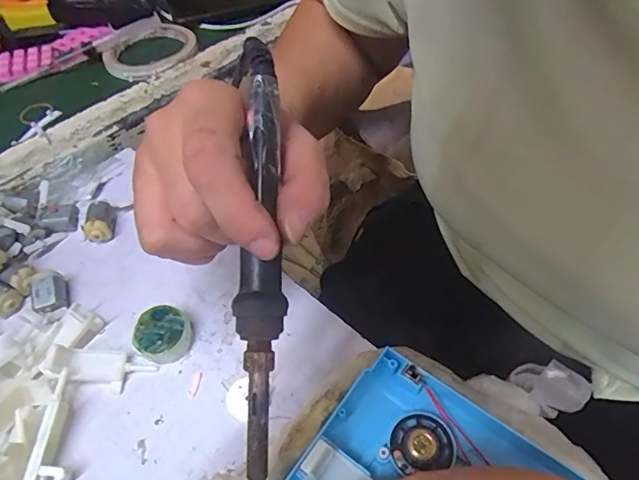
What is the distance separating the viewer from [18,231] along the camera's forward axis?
1.058 feet

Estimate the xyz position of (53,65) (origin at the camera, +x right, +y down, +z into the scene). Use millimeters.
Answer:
(-275, -180, 475)

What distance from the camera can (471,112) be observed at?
237mm

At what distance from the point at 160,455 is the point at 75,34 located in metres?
0.470

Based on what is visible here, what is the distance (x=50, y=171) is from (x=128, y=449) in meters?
0.238

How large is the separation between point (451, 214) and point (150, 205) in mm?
168

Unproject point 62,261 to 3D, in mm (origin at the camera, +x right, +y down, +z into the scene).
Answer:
(-186, 16, 333)

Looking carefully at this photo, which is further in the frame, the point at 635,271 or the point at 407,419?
the point at 407,419

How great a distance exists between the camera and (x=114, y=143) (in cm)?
40.6

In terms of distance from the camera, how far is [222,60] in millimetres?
467

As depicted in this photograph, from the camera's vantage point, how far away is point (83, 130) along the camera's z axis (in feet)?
1.306

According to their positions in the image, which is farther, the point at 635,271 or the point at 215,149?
the point at 635,271

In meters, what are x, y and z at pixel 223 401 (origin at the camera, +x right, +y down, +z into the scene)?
(-0.055, 0.093, 0.265)

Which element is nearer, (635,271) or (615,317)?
(635,271)

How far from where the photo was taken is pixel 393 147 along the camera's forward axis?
81.4 cm

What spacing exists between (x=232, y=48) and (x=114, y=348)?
0.329m

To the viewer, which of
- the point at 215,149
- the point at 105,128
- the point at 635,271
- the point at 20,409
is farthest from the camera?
the point at 105,128

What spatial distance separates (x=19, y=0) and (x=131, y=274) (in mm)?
414

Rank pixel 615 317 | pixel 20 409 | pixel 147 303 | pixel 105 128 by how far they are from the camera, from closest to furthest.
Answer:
pixel 615 317 < pixel 20 409 < pixel 147 303 < pixel 105 128

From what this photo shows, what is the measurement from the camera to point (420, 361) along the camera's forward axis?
0.243m

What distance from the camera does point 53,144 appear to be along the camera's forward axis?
386 mm

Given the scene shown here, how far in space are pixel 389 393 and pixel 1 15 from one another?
548 mm

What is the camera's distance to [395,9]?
291 millimetres
